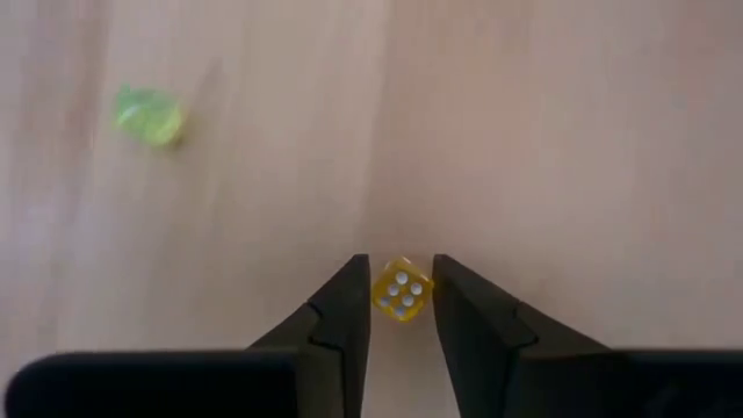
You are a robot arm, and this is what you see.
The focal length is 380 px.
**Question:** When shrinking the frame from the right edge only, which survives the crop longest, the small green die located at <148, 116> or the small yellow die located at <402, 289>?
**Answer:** the small green die

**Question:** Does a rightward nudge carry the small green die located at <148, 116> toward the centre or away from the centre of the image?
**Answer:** toward the centre

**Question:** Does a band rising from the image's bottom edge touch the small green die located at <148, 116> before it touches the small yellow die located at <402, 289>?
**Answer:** no

